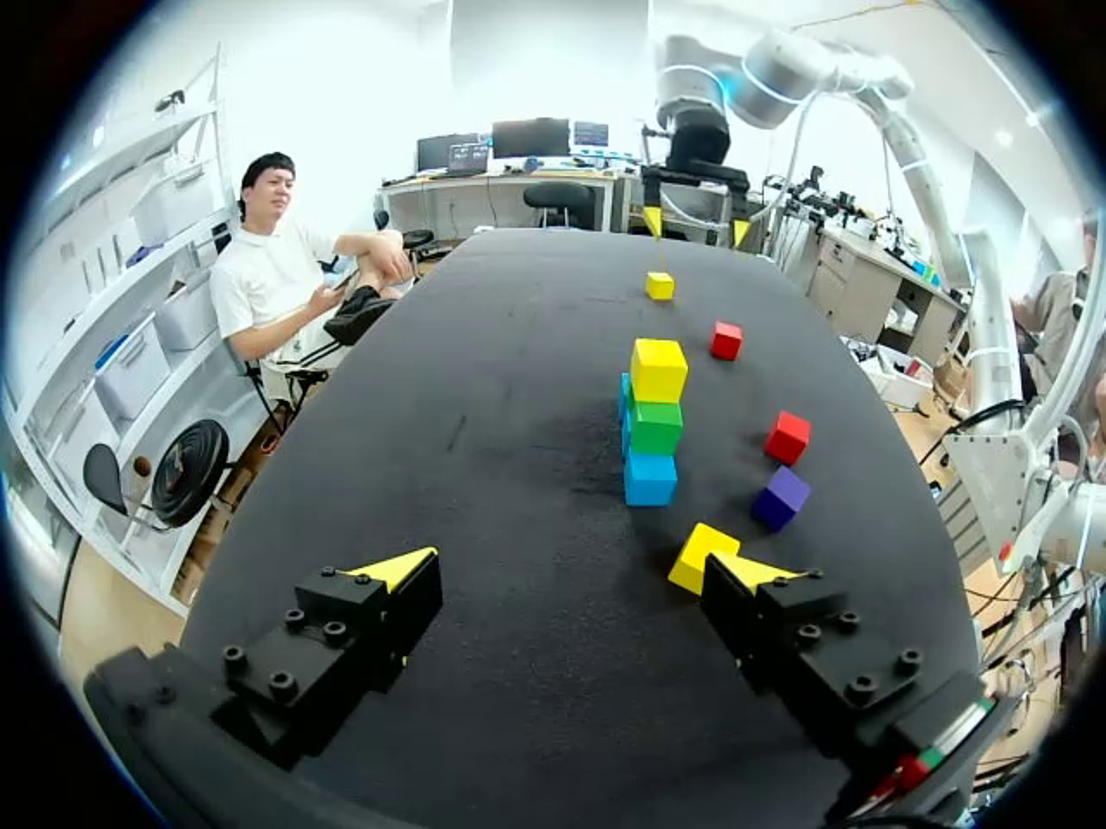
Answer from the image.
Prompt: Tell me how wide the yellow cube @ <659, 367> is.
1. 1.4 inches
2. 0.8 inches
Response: 1.

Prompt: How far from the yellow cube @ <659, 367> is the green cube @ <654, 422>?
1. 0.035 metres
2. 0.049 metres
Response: 1.

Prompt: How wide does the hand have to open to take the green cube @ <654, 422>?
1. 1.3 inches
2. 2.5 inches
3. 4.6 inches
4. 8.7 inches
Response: 1.

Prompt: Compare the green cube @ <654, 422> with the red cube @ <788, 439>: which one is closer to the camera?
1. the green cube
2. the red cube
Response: 1.

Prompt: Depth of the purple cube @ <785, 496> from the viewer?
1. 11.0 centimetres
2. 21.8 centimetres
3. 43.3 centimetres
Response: 2.

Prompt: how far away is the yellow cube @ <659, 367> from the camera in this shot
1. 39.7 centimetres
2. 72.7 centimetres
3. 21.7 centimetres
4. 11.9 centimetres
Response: 3.

